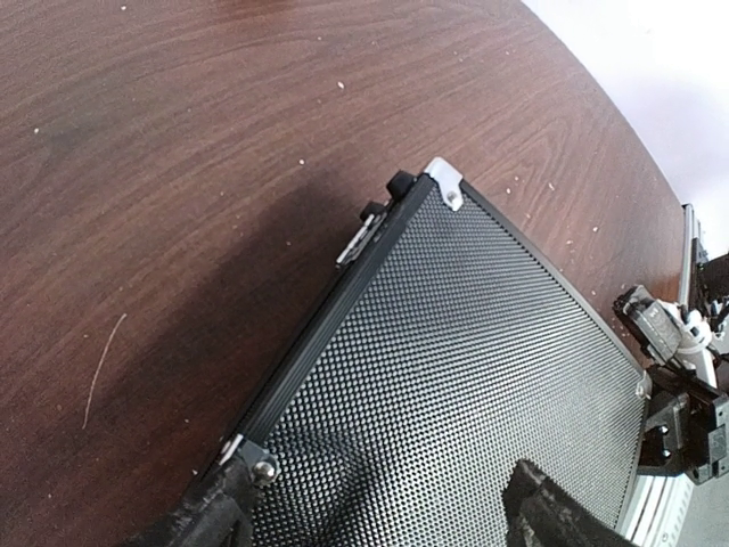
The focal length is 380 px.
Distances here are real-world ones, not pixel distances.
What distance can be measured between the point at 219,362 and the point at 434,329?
9.6cm

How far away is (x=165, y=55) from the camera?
0.629ft

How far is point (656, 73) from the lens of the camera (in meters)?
0.463

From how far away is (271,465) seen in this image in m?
0.100

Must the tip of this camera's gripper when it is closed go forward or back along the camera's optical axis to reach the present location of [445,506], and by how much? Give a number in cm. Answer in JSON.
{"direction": "forward", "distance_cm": 2.8}

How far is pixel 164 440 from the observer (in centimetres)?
13.9

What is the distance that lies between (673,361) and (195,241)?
30.2cm

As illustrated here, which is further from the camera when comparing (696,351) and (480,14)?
(480,14)

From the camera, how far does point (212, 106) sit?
19.6 cm

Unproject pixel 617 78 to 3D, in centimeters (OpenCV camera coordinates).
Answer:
(43.0, -36.5, 51.4)

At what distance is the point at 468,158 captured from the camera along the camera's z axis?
0.277 meters

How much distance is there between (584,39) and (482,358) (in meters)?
0.675

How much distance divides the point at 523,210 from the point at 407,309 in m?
0.198

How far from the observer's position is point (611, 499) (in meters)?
0.160

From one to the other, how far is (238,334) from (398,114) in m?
0.189

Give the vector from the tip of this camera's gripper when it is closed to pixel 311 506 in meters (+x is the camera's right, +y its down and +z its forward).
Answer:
(-0.020, 0.014, 0.009)

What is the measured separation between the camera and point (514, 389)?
0.486 feet

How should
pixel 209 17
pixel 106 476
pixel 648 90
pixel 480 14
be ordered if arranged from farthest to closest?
pixel 648 90, pixel 480 14, pixel 209 17, pixel 106 476

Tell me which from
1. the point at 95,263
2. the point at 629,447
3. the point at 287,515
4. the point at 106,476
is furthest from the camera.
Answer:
the point at 629,447

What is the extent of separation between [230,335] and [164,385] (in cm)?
3.9

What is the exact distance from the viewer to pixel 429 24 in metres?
0.330

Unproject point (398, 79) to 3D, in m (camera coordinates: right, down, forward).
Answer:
(0.019, -0.163, 0.273)

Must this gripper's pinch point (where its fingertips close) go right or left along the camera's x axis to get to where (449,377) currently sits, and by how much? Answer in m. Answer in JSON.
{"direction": "right", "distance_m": 0.026}

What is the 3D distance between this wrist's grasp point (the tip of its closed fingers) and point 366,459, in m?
0.022

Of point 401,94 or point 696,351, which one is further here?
point 401,94

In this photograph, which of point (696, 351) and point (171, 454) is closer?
point (171, 454)

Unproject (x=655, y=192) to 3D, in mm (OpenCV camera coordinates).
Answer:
(439, -145, 476)
